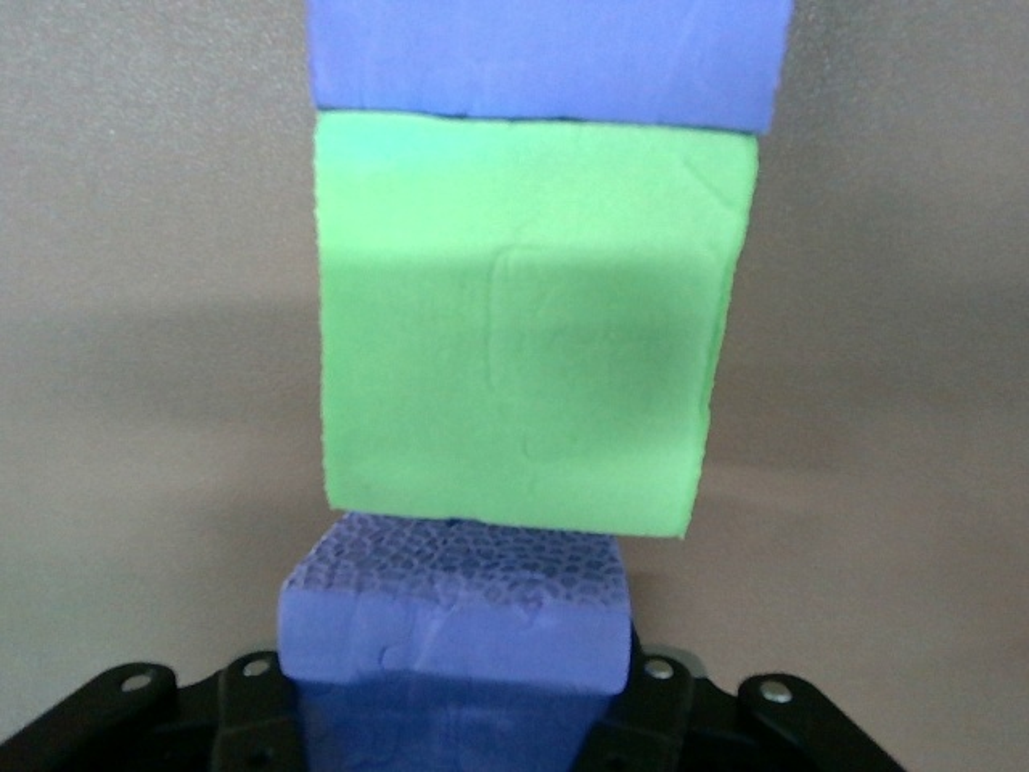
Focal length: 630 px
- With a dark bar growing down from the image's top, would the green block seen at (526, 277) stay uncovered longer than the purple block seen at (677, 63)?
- Yes
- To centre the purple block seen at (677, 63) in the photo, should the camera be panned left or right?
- Right
